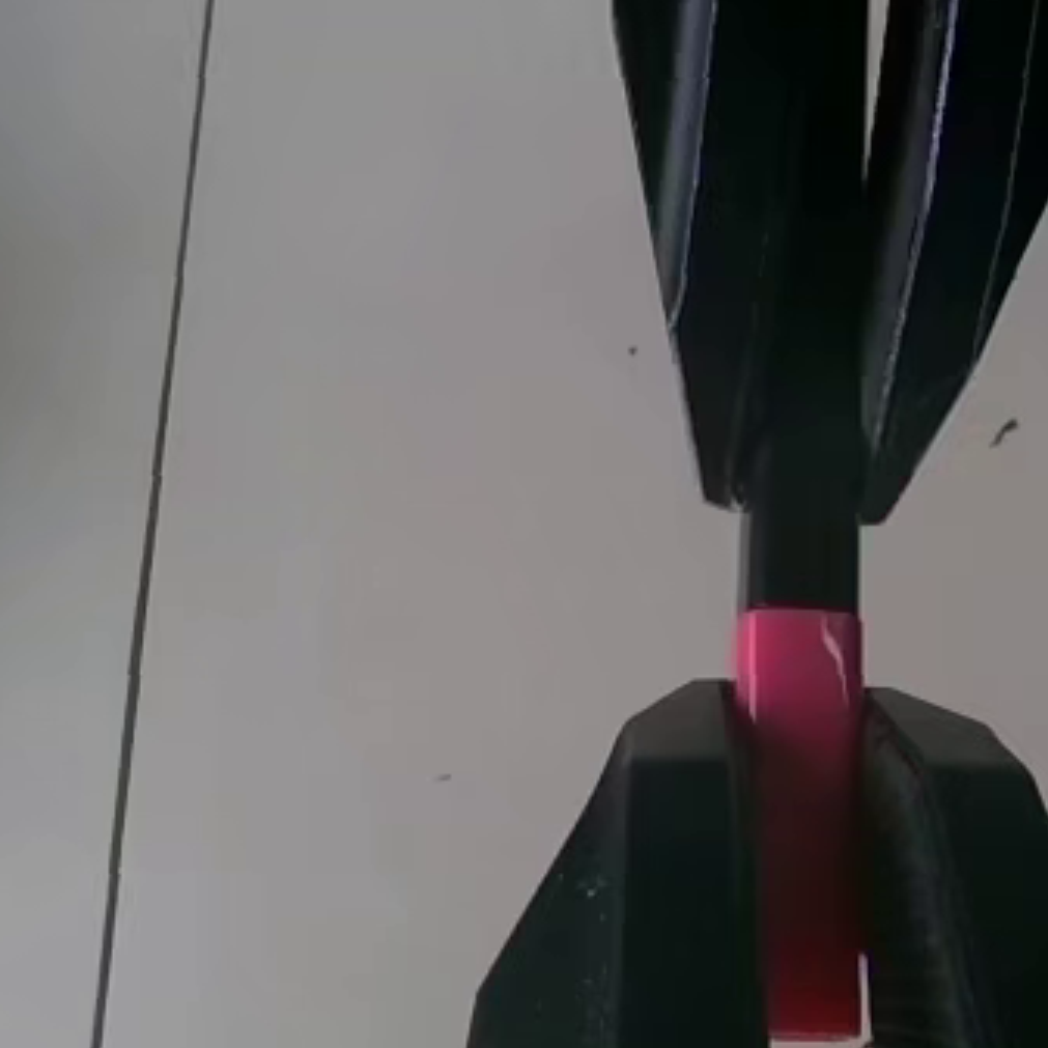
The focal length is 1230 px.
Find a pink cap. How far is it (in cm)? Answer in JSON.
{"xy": [803, 810], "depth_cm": 9.2}
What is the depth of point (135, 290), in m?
0.265
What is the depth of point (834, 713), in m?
0.093
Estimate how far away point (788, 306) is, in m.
0.093
